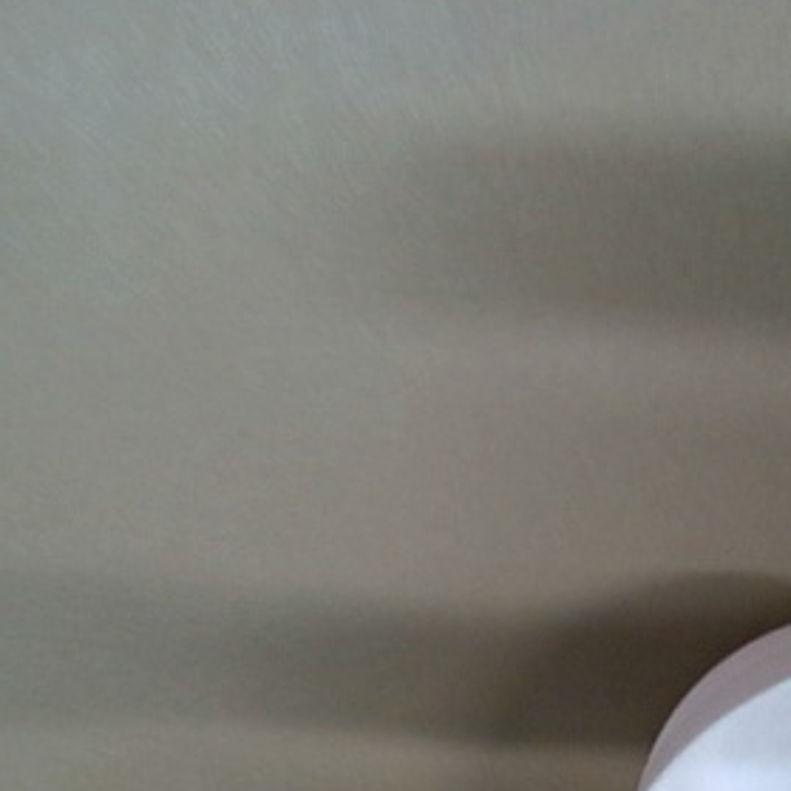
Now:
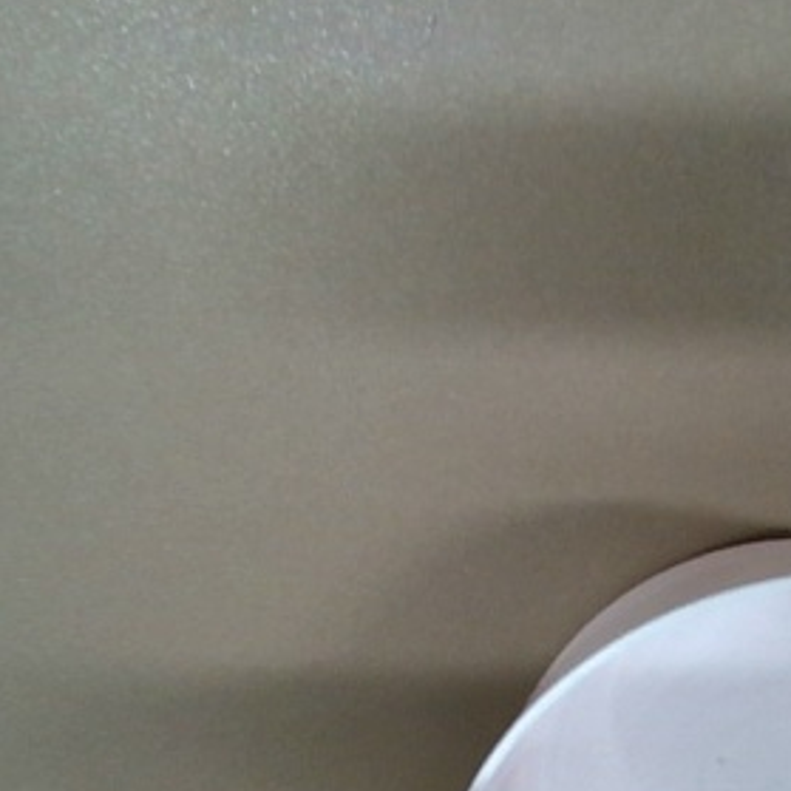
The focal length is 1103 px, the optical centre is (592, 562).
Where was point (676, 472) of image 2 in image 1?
[787, 554]
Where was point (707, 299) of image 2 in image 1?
out of view
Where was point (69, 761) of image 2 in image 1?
[277, 765]
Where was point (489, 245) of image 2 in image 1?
[655, 375]
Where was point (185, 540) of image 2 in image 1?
[391, 592]
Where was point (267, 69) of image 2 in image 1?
[494, 235]
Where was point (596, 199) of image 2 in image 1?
[742, 344]
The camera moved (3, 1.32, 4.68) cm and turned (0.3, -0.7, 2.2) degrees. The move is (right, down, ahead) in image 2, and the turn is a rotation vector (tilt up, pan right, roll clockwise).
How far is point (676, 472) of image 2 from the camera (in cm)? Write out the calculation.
In image 1: (787, 554)
Lens distortion: small
Without the rotation = (787, 554) rotated by (-0.3, 0.7, -2.2) degrees = (801, 552)
Parallax in x = 801 - 676 = 125 px
Pixels from centre = 801 - 592 = 209 px
Depth = (focal length * move right - pixels from centre * move ahead) / parallax = (1103 * 3 - 209 * 4.68) / 125 = (3309 - 978.12) / 125 = 2330.88 / 125 = 18.6 cm
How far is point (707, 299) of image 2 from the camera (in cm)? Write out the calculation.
In image 1: out of view, so can't triangulate
Estimated depth: about 17.5 cm
